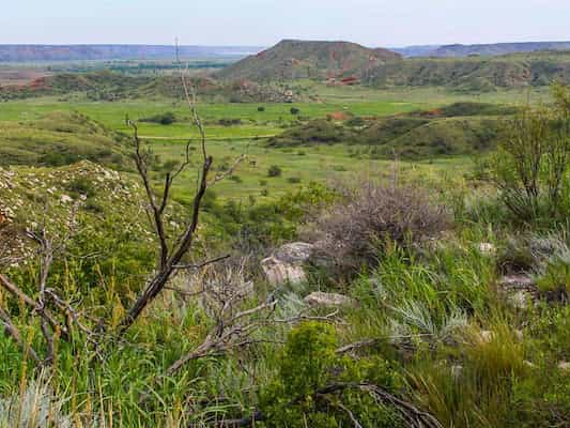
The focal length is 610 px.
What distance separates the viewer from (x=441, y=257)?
5090 millimetres

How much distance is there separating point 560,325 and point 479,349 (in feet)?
1.39

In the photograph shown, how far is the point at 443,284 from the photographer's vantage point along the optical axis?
14.7 feet

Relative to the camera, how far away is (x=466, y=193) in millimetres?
7747

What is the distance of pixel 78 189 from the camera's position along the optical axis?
19707mm

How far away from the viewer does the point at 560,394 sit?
2638mm

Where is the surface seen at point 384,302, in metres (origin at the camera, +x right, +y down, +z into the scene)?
(0.69, 0.62, 4.30)

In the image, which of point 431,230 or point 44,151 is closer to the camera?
point 431,230

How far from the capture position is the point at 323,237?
6770 mm

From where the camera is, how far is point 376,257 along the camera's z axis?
18.6 feet

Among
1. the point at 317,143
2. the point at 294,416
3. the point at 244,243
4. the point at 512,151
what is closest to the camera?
the point at 294,416

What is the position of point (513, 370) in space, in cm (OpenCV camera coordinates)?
(115, 78, 310)

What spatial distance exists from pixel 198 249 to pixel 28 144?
28004 millimetres

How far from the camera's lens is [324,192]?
1508cm

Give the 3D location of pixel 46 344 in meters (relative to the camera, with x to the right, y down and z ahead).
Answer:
(-1.38, 0.75, 3.51)

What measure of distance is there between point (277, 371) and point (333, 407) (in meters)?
0.52

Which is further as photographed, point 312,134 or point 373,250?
point 312,134

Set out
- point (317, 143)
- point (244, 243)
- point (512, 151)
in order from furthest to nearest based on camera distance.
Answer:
point (317, 143) → point (244, 243) → point (512, 151)

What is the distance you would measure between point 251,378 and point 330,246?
273 centimetres

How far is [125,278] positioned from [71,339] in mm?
2759

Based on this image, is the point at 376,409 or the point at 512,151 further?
the point at 512,151

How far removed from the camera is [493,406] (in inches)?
114

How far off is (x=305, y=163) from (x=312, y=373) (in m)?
47.9
